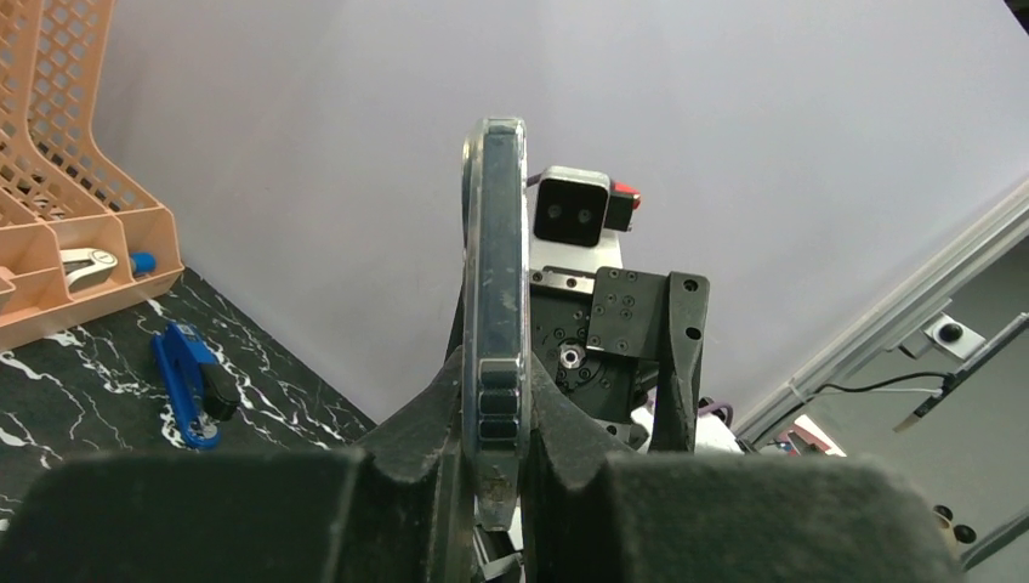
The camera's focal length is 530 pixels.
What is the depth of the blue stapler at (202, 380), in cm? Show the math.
Actual span ≈ 6.8 cm
Opposite edges: (167, 393), (226, 373)
Apparent span = √((226 − 167)² + (393 − 373)²) = 62 px
Depth = focal length × actual span ÷ apparent span = 530 × 6.8 ÷ 62 = 58.1 cm
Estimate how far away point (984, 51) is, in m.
0.622
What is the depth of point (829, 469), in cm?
3.3
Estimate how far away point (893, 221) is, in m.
0.678
